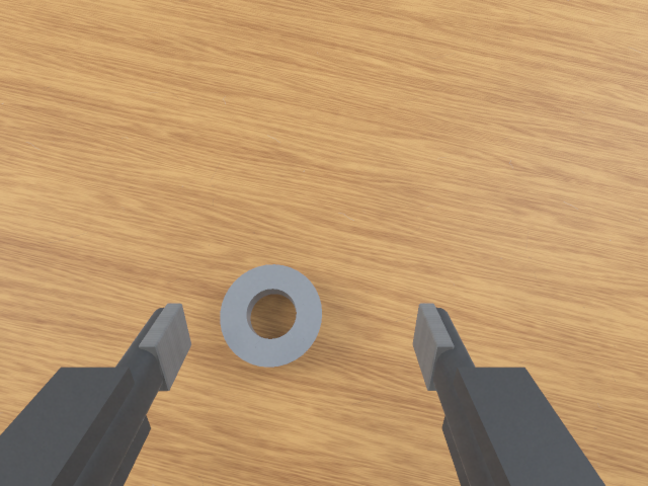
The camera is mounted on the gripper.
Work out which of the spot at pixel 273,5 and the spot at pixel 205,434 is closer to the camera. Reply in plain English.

The spot at pixel 205,434 is closer to the camera.

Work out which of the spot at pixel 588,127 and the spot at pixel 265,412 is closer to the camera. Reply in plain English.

The spot at pixel 265,412 is closer to the camera.

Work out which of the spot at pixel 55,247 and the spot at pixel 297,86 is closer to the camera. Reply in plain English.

The spot at pixel 55,247 is closer to the camera.

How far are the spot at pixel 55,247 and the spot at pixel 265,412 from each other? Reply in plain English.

About 18.9 cm apart.

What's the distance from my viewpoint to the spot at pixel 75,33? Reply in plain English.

Around 30.4 cm.

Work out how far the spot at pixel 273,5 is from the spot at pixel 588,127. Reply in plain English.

Best guess: 32.0 cm.

